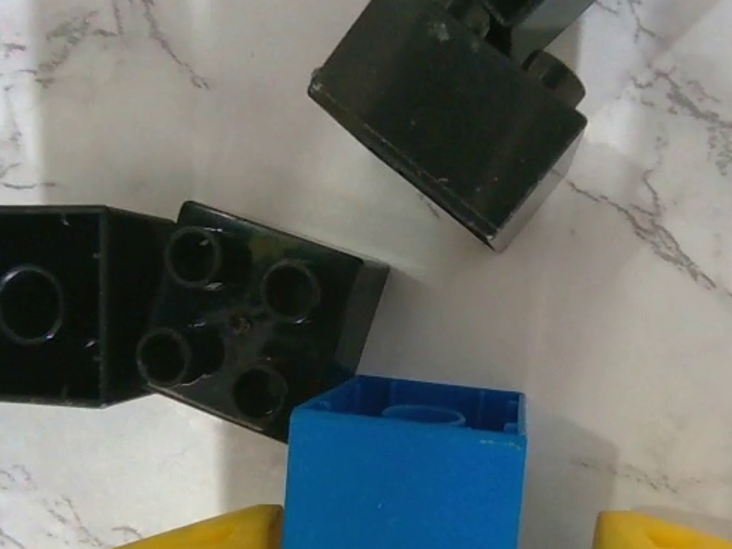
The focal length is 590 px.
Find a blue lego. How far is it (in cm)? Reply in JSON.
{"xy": [406, 470], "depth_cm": 7.6}
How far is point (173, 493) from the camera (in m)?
0.116
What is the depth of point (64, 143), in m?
0.116
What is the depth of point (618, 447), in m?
0.103
